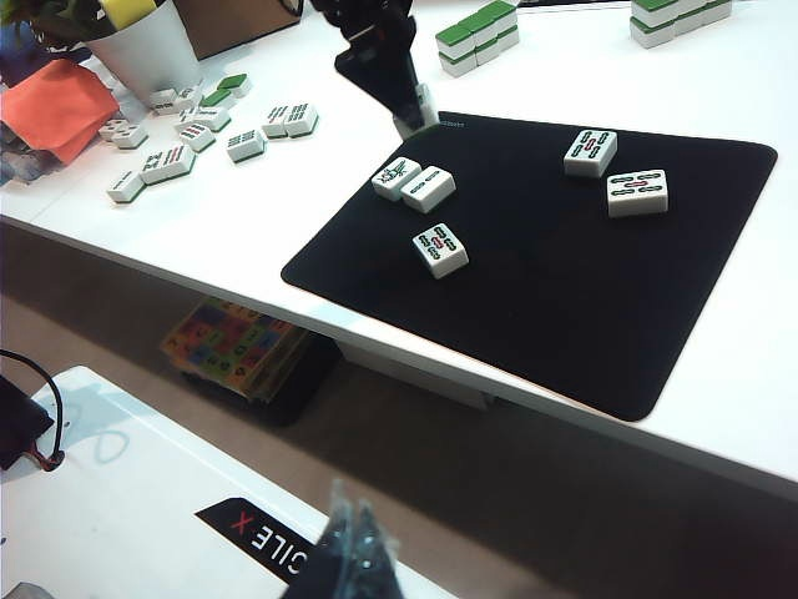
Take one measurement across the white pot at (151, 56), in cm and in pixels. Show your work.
Physical size ≈ 12.9 cm
Opposite edges: (116, 76), (187, 39)
Apparent size = √((187 − 116)² + (76 − 39)²) = 80 px
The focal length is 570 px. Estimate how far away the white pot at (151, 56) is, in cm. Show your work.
Distance from the camera = focal length × physical size ÷ apparent size = 570 × 12.9 ÷ 80 = 91.9 cm
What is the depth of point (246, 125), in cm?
82.3
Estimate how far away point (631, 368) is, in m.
0.381
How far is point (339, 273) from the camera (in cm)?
53.8
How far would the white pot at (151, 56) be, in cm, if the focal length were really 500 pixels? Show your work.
Distance from the camera = focal length × physical size ÷ apparent size = 500 × 12.9 ÷ 80 = 80.6 cm
